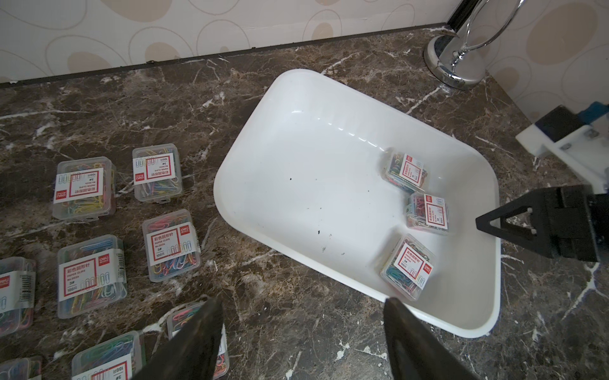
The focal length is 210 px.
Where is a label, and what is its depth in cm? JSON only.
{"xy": [77, 185], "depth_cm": 25.2}
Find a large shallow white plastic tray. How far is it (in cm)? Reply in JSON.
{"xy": [303, 193], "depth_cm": 32.0}
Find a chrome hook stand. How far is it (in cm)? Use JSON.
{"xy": [453, 60], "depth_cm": 48.6}
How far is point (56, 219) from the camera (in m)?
0.258
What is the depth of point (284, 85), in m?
0.315
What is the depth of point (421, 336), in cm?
7.1
